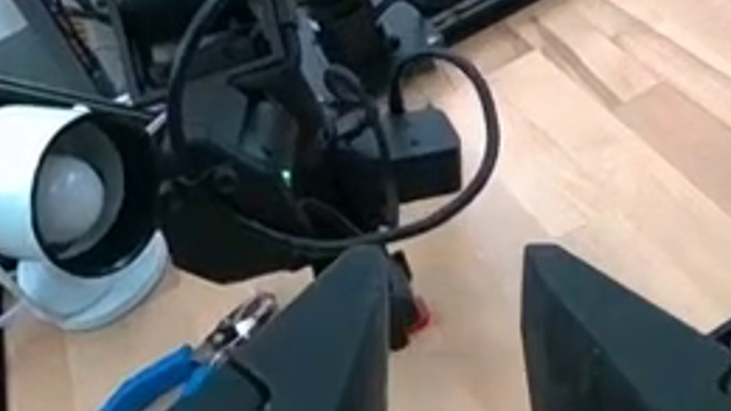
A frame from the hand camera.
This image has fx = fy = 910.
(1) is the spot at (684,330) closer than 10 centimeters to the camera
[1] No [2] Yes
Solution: 2
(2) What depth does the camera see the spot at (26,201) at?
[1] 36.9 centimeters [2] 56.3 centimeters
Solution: 2
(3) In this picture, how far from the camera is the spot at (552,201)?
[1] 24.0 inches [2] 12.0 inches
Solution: 1
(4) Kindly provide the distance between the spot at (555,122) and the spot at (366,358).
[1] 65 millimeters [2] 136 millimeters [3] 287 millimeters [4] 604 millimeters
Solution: 4
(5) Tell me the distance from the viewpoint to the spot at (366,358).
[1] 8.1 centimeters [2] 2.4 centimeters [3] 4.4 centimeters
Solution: 1
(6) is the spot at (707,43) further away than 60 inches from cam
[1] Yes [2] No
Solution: 2
